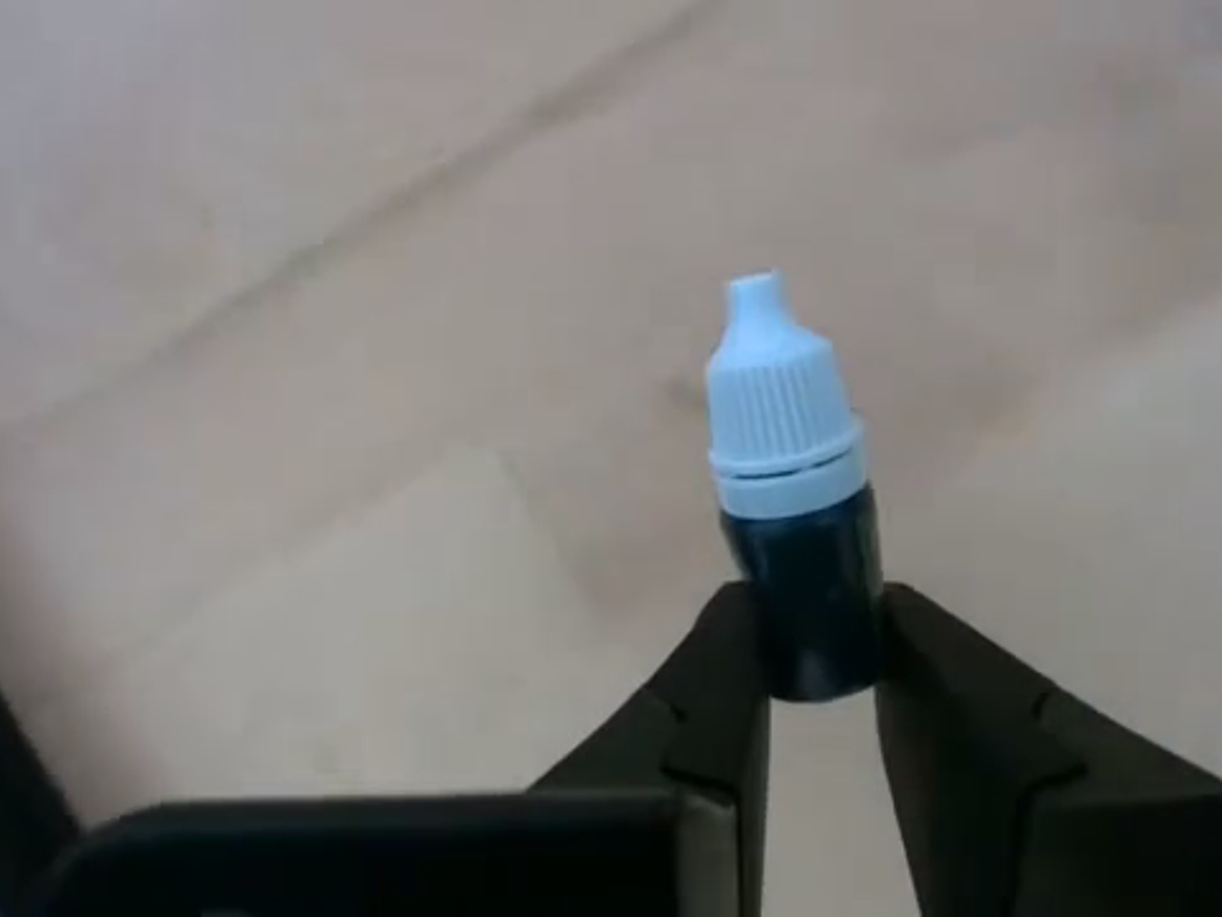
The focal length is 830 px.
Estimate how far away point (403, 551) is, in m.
0.160
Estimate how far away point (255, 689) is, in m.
0.165
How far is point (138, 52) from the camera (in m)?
0.155
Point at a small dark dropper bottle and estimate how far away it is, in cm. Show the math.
Position in the image: (785, 424)
Edges: (758, 277), (829, 699)
Size in pixels = sqrt((829 - 758)^2 + (699 - 277)^2) = 428 px
True size: about 5.3 cm
Depth = focal length * true size / size in pixels = 830 * 5.3 / 428 = 10.3 cm
